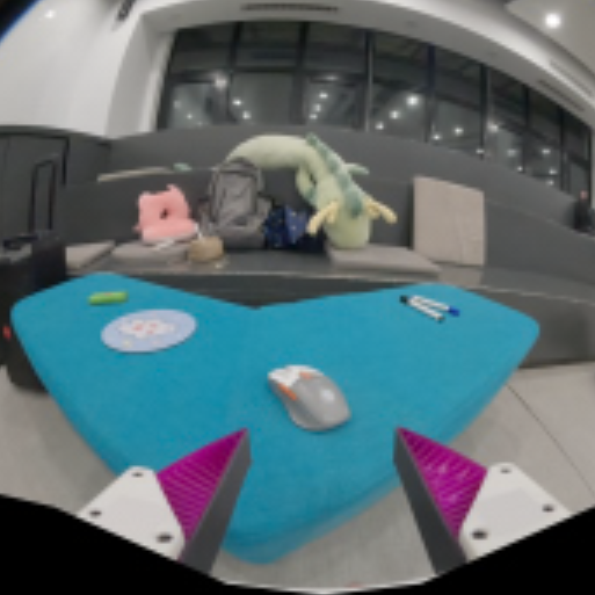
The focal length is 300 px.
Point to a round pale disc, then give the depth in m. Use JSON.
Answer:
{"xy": [147, 332], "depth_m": 0.534}

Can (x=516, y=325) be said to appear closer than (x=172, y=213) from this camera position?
Yes

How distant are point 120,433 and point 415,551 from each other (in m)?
0.634

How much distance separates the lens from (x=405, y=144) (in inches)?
76.63

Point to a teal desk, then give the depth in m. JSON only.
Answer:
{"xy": [144, 401], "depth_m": 0.344}

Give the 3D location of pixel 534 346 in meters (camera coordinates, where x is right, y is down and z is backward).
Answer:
(1.142, 0.218, -1.136)

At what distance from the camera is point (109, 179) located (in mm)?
1414

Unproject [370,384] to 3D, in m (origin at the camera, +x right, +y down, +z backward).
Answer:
(0.104, 0.125, -0.418)

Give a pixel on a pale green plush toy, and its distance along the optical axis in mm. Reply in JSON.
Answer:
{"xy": [304, 186], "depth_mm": 1434}

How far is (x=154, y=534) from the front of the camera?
0.061 metres

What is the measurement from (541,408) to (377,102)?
305.8 cm

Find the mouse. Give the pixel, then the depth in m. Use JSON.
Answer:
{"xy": [307, 394], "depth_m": 0.334}

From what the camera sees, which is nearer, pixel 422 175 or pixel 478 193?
pixel 478 193

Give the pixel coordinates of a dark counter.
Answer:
[74,182]

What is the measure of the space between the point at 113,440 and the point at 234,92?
3.188m

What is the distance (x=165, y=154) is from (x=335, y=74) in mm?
1912

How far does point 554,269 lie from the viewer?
5.413 ft

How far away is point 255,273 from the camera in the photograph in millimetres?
1031

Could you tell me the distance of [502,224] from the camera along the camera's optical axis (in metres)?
1.538

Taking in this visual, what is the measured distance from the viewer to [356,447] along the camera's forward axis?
30.0 centimetres

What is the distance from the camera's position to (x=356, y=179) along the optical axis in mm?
1490

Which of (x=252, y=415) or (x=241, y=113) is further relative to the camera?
(x=241, y=113)
